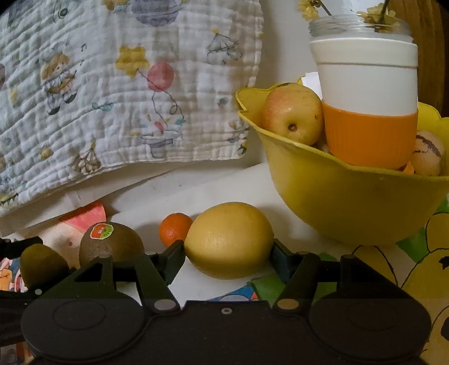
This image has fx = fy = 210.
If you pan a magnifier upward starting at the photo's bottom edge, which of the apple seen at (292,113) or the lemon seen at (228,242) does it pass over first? The lemon
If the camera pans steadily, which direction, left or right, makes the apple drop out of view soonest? Left
